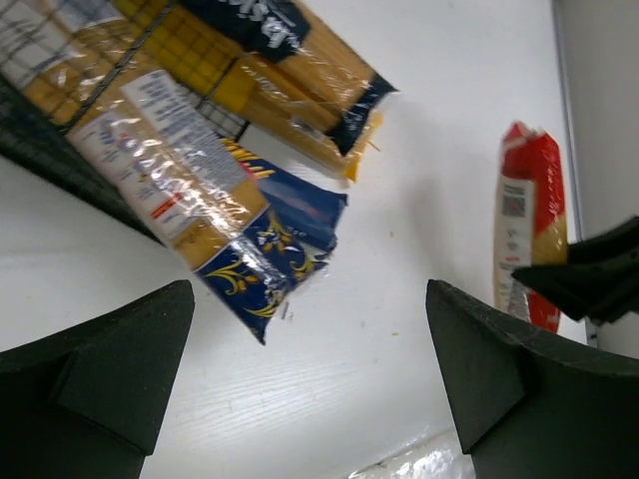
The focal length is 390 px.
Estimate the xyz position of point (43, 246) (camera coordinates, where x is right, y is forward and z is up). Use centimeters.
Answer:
(-21.6, 29.9, -0.1)

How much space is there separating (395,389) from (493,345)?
1.306 ft

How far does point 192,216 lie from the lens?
9.56 inches

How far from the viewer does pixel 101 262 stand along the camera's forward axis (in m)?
0.318

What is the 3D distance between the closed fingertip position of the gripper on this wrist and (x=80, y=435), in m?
0.085

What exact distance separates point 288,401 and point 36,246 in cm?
26.0

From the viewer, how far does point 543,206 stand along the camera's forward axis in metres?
0.395

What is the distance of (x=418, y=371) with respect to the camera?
1.570 ft

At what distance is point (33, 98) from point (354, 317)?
0.340 meters

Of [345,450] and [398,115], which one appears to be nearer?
[345,450]

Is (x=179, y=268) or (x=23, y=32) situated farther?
(x=179, y=268)

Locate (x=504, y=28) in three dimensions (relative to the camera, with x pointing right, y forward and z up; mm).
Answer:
(290, 614, 345)

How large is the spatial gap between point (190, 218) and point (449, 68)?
46.1cm

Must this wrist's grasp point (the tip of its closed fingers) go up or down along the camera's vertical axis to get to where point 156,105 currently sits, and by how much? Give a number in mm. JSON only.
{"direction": "up", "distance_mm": 103}

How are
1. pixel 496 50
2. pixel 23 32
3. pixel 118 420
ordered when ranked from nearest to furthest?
pixel 118 420, pixel 23 32, pixel 496 50

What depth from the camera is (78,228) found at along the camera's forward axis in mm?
312

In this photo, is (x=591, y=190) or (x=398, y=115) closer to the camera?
(x=398, y=115)

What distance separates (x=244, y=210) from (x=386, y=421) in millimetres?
321

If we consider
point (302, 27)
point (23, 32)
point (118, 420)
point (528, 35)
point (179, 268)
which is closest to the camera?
point (118, 420)

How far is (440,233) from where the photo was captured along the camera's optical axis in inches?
20.24

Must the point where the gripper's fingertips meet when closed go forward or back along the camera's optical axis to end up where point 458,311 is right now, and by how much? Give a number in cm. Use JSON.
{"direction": "back", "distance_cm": 3.3}

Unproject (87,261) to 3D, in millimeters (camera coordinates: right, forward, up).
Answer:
(-190, 313, -14)

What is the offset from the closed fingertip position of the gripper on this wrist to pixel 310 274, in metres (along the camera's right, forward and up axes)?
(-0.003, 0.142, -0.006)

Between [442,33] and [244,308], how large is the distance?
0.493 m

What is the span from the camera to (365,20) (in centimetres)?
47.5

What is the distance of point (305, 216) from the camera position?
13.90 inches

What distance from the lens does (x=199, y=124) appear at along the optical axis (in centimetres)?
26.0
